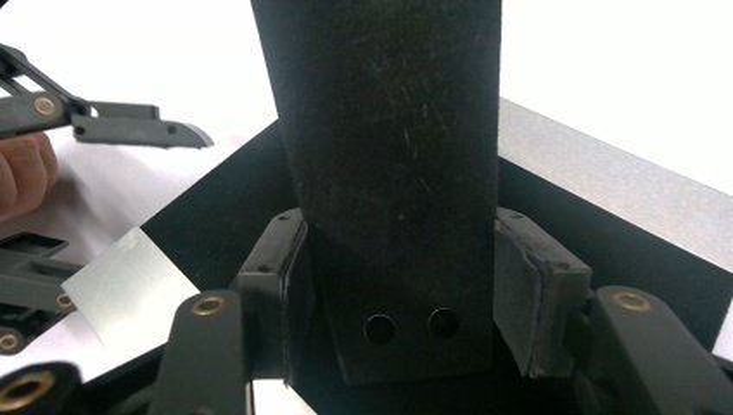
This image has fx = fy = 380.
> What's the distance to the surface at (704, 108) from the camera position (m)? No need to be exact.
0.14 metres
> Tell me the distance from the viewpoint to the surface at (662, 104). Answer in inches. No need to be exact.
6 inches
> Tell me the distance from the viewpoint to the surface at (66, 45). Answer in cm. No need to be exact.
26 centimetres
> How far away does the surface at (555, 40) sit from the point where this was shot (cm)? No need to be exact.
16 centimetres
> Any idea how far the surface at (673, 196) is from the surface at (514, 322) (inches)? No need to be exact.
4 inches
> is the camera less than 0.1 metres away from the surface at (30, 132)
No
